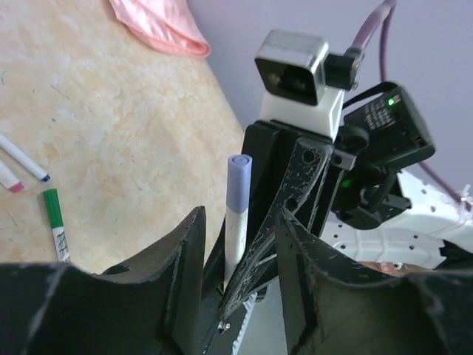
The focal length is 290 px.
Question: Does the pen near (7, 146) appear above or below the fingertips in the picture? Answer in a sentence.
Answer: In the picture, the pen near (7, 146) is above the fingertips.

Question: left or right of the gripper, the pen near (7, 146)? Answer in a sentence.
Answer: Compared with the jaws, the pen near (7, 146) is off to the left.

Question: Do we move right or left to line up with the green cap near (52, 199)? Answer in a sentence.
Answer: The green cap near (52, 199) is positioned to the gripper's left.

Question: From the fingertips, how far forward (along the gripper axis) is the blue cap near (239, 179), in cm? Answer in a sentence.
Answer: The gripper's remaining advance to be level with the blue cap near (239, 179) is 1.1 cm.

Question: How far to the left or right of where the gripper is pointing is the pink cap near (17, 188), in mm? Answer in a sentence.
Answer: The left/right displacement of the pink cap near (17, 188) relative to the tool tip is 214 mm to the left.

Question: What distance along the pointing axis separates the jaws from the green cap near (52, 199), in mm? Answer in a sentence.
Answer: Moving straight along its axis, the tool tip reaches the level of the green cap near (52, 199) after 89 mm.

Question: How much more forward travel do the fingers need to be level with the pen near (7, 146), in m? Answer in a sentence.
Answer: In the pointing direction, the distance still to close between the jaws and the pen near (7, 146) is 0.117 m.

